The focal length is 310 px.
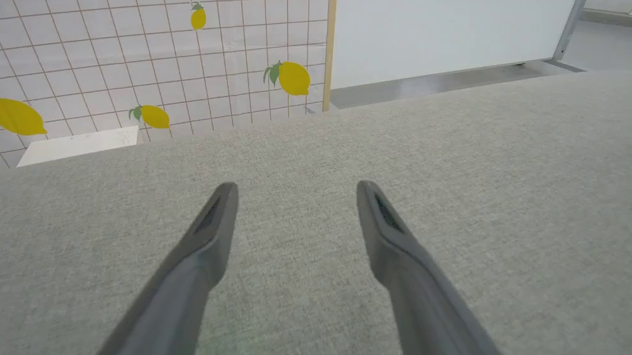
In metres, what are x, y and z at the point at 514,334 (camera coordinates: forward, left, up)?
(0.116, -0.070, -0.056)

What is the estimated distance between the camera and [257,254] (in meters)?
0.14

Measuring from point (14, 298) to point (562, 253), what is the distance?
0.771 ft

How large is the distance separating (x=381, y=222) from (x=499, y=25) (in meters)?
1.35

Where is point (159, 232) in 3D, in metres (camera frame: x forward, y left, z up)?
(0.147, 0.077, -0.027)

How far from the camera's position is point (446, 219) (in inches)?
6.37

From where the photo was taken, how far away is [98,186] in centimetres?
17.6

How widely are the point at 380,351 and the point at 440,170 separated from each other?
12.2 cm

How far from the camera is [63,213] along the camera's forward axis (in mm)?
155

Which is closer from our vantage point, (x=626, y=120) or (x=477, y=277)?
(x=477, y=277)

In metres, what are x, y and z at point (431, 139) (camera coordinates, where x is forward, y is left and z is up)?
(0.231, -0.082, 0.028)

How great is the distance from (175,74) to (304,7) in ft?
1.01

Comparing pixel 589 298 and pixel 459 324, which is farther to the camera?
pixel 589 298

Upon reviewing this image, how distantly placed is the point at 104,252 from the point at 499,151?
0.791 feet

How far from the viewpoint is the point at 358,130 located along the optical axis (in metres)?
0.24

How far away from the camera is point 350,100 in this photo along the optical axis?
41.82 inches

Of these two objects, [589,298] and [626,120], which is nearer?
[589,298]

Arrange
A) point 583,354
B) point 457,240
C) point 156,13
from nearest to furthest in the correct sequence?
1. point 583,354
2. point 457,240
3. point 156,13

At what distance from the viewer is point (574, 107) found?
11.48 inches

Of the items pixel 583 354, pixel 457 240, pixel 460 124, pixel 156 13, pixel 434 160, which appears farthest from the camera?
pixel 156 13

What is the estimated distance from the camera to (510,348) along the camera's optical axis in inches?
4.38

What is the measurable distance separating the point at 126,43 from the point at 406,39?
81.9cm

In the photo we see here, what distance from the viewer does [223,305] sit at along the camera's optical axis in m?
0.12
